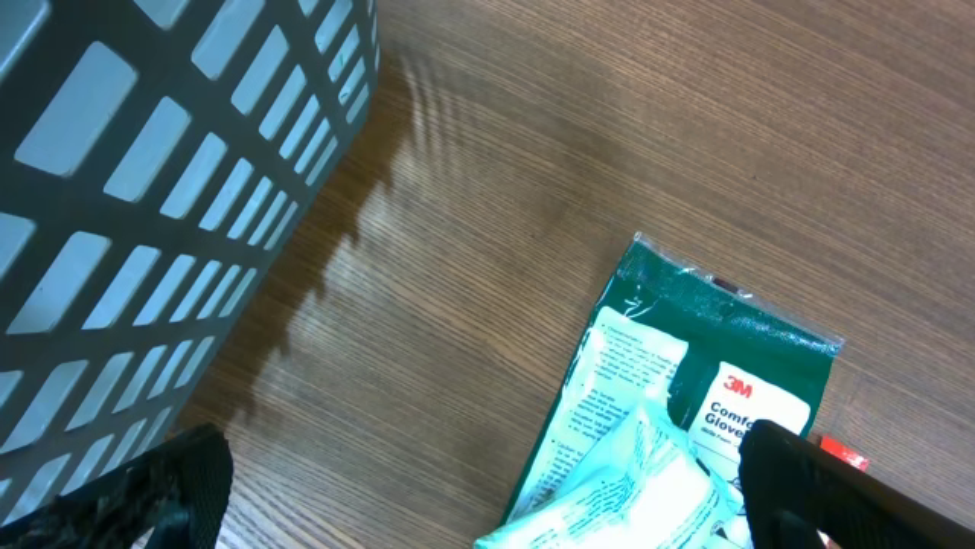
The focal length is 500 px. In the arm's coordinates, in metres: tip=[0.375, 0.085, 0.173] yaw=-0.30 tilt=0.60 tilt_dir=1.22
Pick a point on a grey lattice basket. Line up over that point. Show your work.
Grey lattice basket: pixel (185, 104)
Spot straight below the gripper: (475, 381)
Gap right in the picture ≈ -0.074 m
Gap up in the picture ≈ 0.077 m
Picture right, in the arm's axes = (cos(yaw), sin(yaw)) = (cos(-0.30), sin(-0.30)) = (0.955, -0.296)
Picture up, in the arm's axes = (-sin(yaw), cos(yaw)) = (0.296, 0.955)
Move = gap right * picture right + gap up * picture up = -0.074 * (0.955, -0.296) + 0.077 * (0.296, 0.955) = (-0.048, 0.095) m
Goal = tip + move = (0.375, 0.085) + (-0.048, 0.095) = (0.327, 0.180) m
Distance to move = sqrt((-0.048)^2 + 0.095^2) = 0.106 m
Lined up to begin with (within 0.02 m)? 0.106 >= 0.02, so no
